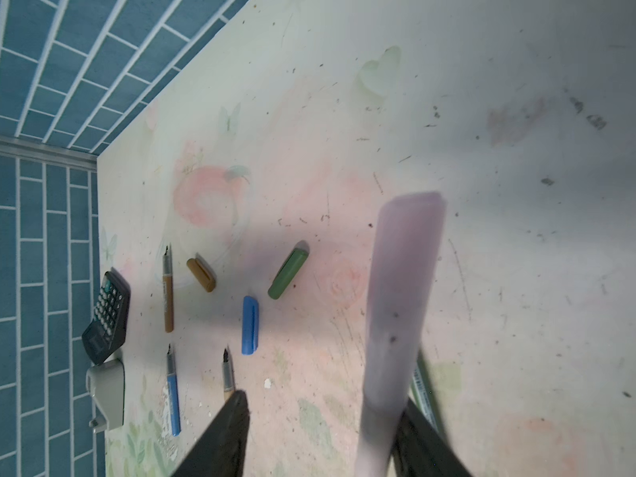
Where along the depth axis is the surface at (223, 145), counting from the camera, in centimetres? Reply in plain English. In this image, the depth of the surface at (223, 145) is roughly 33.8 cm.
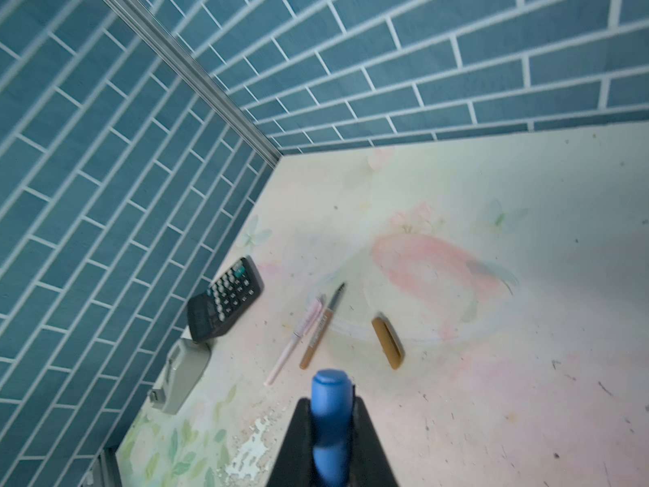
Where along the depth axis is the surface at (419, 366), counting from the camera, in centimetres? Reply in plain English. In this image, the depth of the surface at (419, 366) is roughly 28.4 cm.
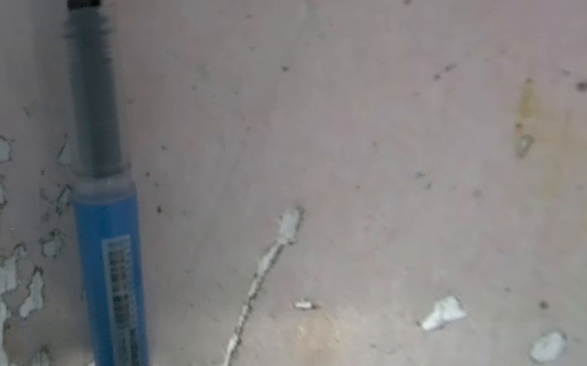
Where along the depth axis is the surface at (338, 360), counting from the camera, in centimetres? Reply in plain English. In this image, the depth of the surface at (338, 360) is roughly 11.7 cm.
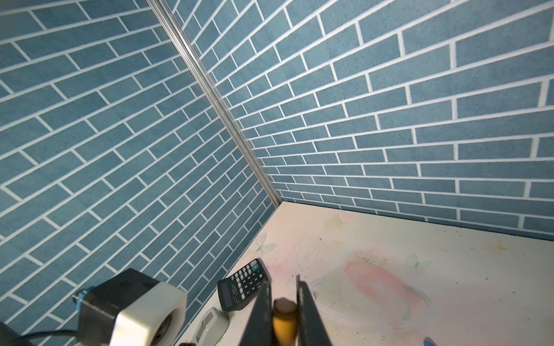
Where along the depth axis is the surface at (86, 186), counting from the camera, in centimetres? Reply in plain English. In this image, the depth of the surface at (86, 186) is roughly 47.7 cm.
